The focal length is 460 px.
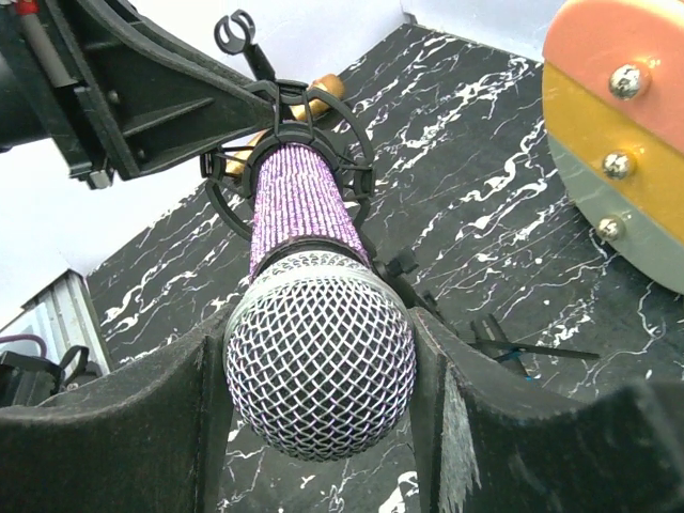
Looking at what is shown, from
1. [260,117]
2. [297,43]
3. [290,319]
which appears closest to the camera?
[290,319]

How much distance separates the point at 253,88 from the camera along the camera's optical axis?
247 mm

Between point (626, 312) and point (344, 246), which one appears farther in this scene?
point (626, 312)

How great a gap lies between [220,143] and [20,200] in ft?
1.87

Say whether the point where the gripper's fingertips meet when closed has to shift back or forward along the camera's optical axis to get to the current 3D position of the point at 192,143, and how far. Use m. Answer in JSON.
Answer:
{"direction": "forward", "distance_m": 0.089}

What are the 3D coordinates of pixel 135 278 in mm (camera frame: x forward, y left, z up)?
(690, 307, -33)

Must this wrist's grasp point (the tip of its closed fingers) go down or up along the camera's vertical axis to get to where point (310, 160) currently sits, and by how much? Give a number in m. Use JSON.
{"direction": "up", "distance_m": 0.065}

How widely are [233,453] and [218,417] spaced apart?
0.39 m

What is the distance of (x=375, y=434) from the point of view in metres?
0.10

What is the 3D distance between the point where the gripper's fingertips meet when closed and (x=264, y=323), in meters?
0.05

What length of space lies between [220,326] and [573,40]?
0.34 meters

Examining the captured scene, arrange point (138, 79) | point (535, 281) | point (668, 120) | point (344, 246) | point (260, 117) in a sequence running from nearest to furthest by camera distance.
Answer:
point (344, 246), point (138, 79), point (260, 117), point (668, 120), point (535, 281)

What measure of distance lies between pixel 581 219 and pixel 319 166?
36.7 cm

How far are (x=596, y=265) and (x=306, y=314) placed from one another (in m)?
0.43

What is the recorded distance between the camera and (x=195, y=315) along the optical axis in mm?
600

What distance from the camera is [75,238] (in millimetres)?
730

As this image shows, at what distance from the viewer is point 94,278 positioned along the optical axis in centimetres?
72.7

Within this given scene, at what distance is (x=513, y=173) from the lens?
1.787ft

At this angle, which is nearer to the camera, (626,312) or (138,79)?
(138,79)

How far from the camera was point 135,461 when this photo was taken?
7.3cm

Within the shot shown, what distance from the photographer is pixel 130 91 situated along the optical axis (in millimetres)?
216

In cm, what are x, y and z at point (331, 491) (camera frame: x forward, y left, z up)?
(41.3, 0.9, -21.1)

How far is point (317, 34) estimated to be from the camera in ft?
2.58

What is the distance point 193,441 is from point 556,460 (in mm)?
78

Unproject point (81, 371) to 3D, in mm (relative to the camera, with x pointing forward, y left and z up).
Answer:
(563, 317, -140)

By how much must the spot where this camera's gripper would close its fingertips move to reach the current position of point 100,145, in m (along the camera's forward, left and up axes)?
(0.068, 0.107, 0.071)

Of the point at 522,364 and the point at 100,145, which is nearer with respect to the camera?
the point at 100,145
